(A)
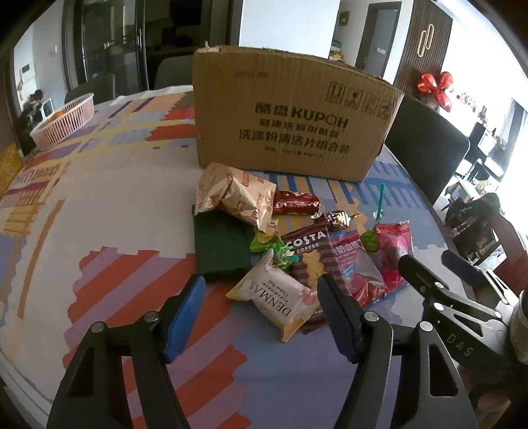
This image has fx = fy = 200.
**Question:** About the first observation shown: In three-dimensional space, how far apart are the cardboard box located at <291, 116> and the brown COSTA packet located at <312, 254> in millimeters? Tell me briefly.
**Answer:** About 143 millimeters, straight-line.

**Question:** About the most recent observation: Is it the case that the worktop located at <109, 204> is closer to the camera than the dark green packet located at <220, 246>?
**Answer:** Nope.

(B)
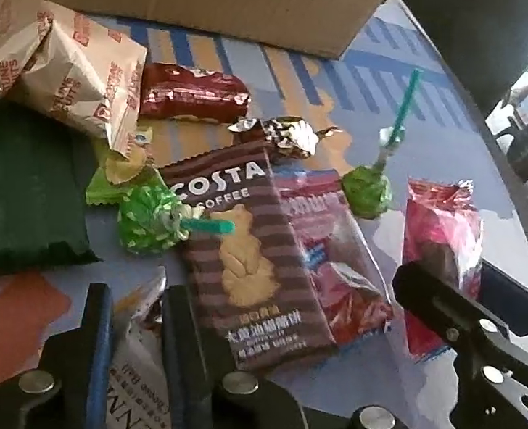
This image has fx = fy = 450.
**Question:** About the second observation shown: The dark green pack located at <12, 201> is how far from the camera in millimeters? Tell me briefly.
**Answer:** About 135 millimeters.

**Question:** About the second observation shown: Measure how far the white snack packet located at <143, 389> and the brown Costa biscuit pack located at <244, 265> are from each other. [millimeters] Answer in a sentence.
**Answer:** My estimate is 61 millimeters.

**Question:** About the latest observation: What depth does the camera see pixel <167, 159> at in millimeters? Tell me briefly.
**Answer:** Depth: 186 millimeters.

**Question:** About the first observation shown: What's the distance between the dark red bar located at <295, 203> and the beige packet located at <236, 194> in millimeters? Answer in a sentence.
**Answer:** They're about 66 millimeters apart.

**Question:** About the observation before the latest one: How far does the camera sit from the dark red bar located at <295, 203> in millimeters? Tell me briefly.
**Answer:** Roughly 209 millimeters from the viewpoint.

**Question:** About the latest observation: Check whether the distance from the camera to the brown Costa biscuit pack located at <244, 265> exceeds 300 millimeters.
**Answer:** Nope.

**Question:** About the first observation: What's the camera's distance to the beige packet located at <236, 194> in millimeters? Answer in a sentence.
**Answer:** It's 177 millimeters away.

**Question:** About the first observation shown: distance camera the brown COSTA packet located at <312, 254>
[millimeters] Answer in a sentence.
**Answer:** Its depth is about 173 millimeters.

